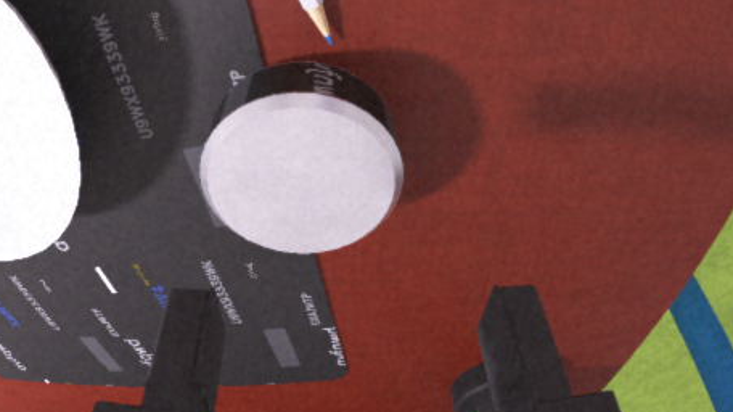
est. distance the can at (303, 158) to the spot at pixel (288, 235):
0.043 meters
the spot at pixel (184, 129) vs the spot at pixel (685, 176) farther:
The spot at pixel (685, 176)
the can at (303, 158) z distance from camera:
0.189 meters
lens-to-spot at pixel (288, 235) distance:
0.217 meters
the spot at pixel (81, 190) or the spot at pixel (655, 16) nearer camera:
The spot at pixel (655, 16)
